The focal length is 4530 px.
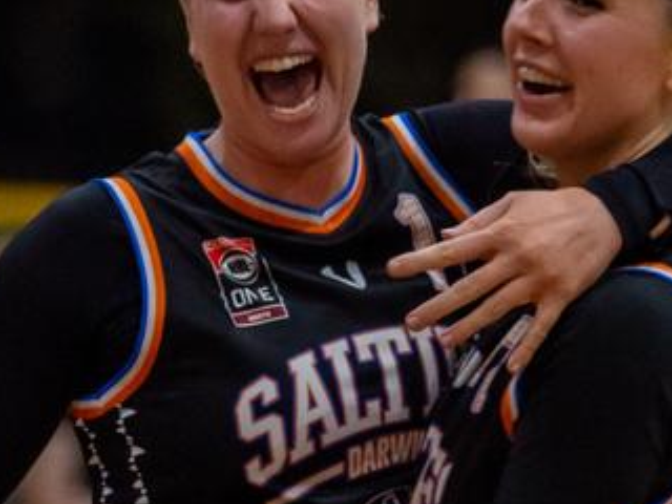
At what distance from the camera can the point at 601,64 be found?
16.3 ft

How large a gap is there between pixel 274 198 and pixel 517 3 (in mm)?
616

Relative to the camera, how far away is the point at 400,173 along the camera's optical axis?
19.6 ft

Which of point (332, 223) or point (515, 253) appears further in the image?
point (332, 223)

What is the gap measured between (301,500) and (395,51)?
484 inches

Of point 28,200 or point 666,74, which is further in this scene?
point 28,200

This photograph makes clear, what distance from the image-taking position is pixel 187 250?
5.53 metres

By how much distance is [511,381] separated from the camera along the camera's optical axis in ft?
15.7

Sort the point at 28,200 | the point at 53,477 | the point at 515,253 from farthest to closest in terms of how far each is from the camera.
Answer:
the point at 28,200 > the point at 53,477 > the point at 515,253

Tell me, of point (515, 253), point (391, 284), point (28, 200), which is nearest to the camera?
point (515, 253)

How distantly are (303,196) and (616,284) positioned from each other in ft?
3.78

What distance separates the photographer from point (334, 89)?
5779 mm

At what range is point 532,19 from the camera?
5.07m

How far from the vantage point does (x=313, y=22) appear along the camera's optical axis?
18.6 feet

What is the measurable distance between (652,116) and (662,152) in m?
0.06

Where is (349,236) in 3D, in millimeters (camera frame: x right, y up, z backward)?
(17, 20, -5715)

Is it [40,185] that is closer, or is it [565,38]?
[565,38]

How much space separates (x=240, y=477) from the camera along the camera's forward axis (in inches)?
215

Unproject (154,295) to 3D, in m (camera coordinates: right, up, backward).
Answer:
(-0.22, -0.05, -5.43)

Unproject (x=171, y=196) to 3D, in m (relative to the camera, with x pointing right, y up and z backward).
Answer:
(-0.20, 0.07, -5.64)

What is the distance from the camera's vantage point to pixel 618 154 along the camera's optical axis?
5175mm

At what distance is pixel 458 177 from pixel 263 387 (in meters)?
0.69

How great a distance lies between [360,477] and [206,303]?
0.29 meters
